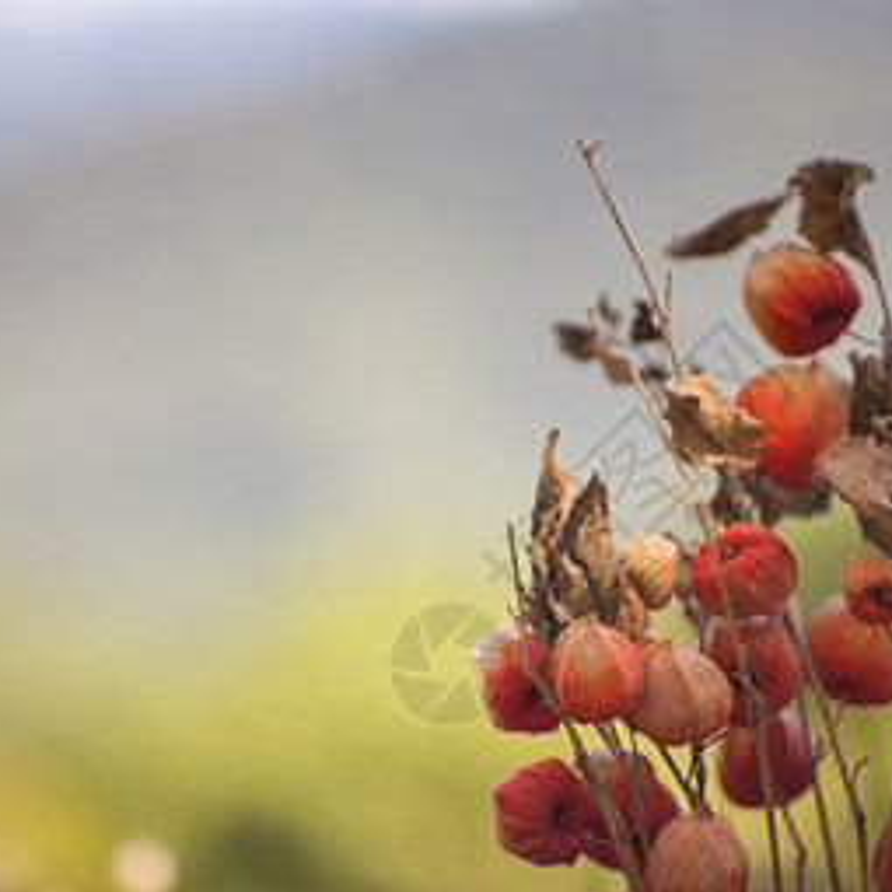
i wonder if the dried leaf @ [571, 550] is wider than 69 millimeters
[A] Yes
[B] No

[B] No

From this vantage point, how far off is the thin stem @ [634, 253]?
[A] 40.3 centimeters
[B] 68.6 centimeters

[B] 68.6 centimeters

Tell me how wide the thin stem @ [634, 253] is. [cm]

0.3 centimeters

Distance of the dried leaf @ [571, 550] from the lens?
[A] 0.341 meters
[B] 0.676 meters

[B] 0.676 meters

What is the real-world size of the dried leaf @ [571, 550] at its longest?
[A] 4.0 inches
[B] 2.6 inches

[B] 2.6 inches

